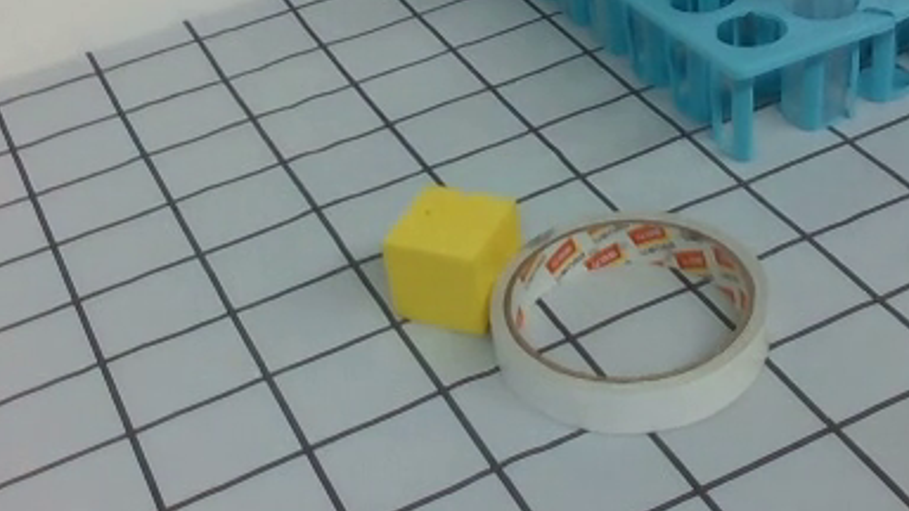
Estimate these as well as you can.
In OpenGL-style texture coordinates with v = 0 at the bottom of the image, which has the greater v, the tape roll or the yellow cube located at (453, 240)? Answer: the yellow cube
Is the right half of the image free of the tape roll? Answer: no
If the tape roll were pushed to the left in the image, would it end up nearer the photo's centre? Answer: yes
